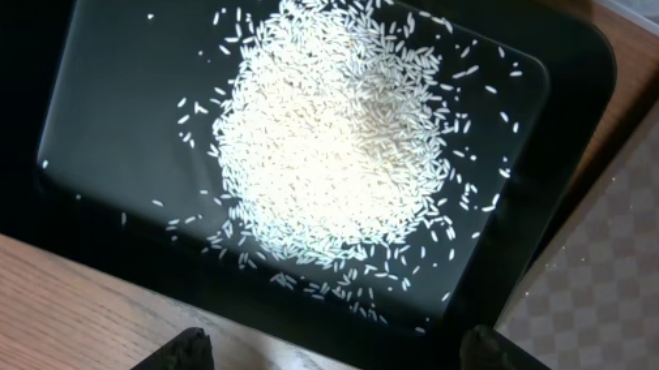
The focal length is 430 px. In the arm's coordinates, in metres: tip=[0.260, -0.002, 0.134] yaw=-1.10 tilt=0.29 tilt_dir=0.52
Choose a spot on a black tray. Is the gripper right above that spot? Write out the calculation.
Black tray: at (56, 205)
Going straight down, the gripper lands at: (335, 220)
Error right in the image ~ -0.158 m
Error up in the image ~ 0.006 m
Image right, in the arm's axes = (cos(yaw), sin(yaw)) = (cos(-1.10), sin(-1.10)) = (0.454, -0.891)
Image up, in the arm's axes = (-sin(yaw), cos(yaw)) = (0.891, 0.454)
Move = error right * image right + error up * image up = -0.158 * (0.454, -0.891) + 0.006 * (0.891, 0.454) = (-0.066, 0.144) m
New position = tip + move = (0.260, -0.002) + (-0.066, 0.144) = (0.194, 0.142) m
Length of the move = sqrt((-0.066)**2 + 0.144**2) = 0.158 m
Lined up (within 0.02 m)? 0.158 >= 0.02, so no
